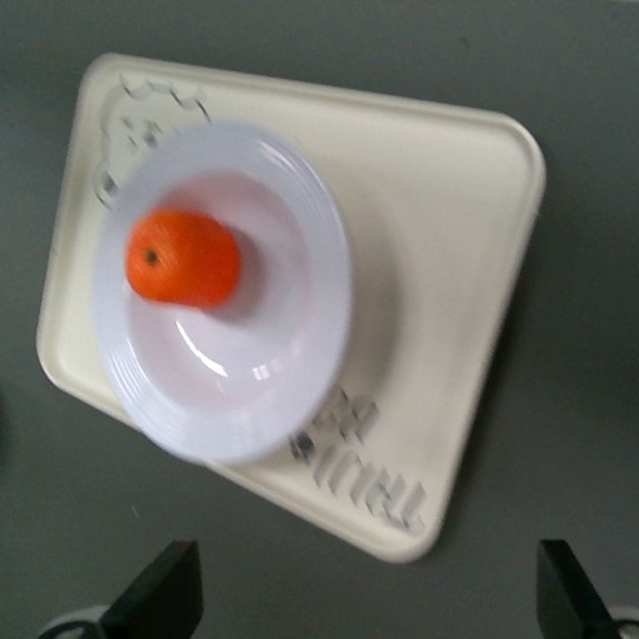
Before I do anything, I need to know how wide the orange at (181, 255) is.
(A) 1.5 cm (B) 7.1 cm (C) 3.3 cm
B
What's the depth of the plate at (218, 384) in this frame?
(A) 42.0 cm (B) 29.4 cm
A
